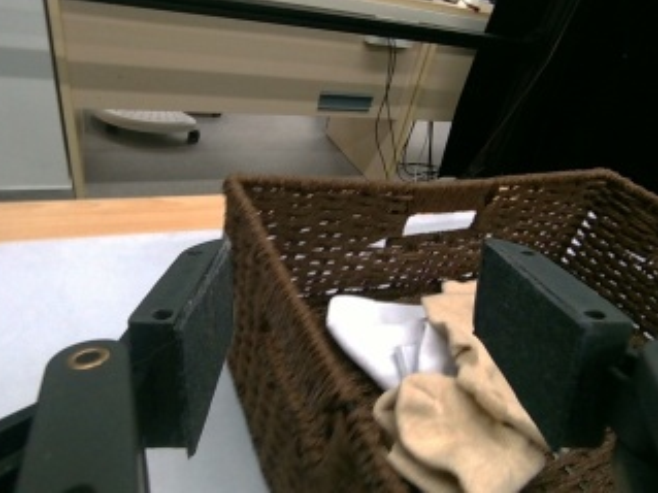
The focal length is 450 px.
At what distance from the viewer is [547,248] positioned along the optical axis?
47.0cm

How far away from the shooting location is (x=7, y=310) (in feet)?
1.017

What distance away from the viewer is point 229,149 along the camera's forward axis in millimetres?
1991

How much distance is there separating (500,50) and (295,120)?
125.3 centimetres

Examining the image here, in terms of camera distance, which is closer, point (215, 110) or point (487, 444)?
point (487, 444)

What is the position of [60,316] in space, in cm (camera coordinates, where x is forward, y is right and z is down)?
(31.6, -19.5, 5.1)

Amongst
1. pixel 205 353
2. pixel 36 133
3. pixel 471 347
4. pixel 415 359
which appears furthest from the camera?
pixel 36 133

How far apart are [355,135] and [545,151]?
0.809 m

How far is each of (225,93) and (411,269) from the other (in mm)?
1239

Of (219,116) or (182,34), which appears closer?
(182,34)

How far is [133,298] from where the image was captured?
1.131 feet

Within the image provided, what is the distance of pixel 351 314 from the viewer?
35.0cm

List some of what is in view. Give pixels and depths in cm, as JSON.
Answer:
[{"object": "white cloth", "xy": [380, 339], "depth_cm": 32.7}, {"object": "tan cloth", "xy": [448, 432], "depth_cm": 24.0}, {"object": "table", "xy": [25, 298], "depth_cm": 32.2}]

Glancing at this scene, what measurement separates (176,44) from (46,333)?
1.215m

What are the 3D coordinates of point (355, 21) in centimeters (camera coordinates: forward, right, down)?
(116.5, 6.9, -58.5)

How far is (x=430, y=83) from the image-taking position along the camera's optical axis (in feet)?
5.673

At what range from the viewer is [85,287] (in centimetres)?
34.3

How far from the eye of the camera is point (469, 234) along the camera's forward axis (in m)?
0.408
